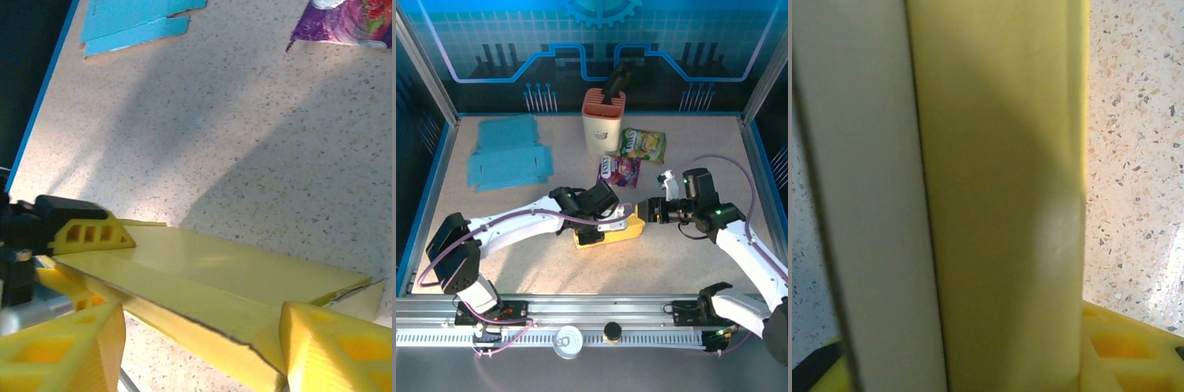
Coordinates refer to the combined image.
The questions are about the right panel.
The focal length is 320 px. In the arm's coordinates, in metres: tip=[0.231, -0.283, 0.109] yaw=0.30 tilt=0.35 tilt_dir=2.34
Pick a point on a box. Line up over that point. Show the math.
Box: at (999, 205)
Going straight down, the gripper lands at: (1040, 227)
Offset right in the image ≈ 0.005 m, ignoring height (the point only appears left of the landing spot because of the viewpoint)
Offset up in the image ≈ 0.039 m
Image right, in the arm's axes = (cos(yaw), sin(yaw)) = (cos(0.30), sin(0.30)) = (0.955, 0.296)
Image up, in the arm's axes = (-sin(yaw), cos(yaw)) = (-0.296, 0.955)
Move = offset right · image right + offset up · image up = 0.005 · (0.955, 0.296) + 0.039 · (-0.296, 0.955) = (-0.007, 0.039) m
Target = tip + move = (0.231, -0.283) + (-0.007, 0.039) = (0.224, -0.244) m
Distance to move = √((-0.007)² + 0.039²) = 0.040 m
Lined up before the move (within 0.02 m)? 0.040 ≥ 0.02, so no
